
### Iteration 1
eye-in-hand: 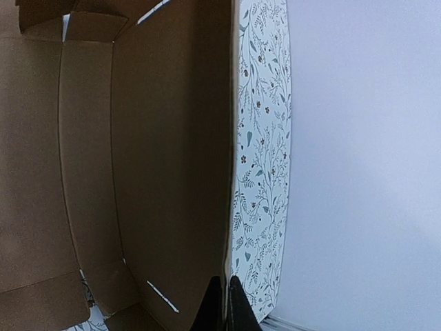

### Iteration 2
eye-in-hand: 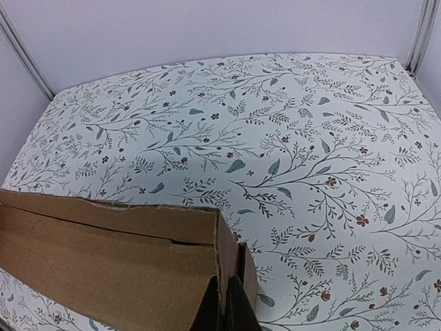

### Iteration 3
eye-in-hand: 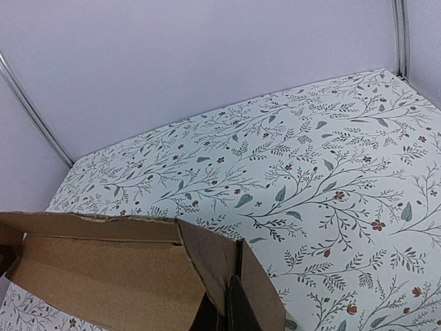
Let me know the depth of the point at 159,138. 652 millimetres
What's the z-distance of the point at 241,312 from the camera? 67 millimetres
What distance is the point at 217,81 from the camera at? 606 millimetres
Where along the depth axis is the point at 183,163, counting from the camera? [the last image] 513 millimetres
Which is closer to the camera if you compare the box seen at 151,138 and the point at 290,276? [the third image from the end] the box seen at 151,138
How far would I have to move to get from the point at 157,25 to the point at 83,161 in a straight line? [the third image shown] 548 millimetres
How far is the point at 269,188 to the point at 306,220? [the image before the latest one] 71 millimetres
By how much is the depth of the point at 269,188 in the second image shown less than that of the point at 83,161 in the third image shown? 426 millimetres
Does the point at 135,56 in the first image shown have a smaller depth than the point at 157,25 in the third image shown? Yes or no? yes
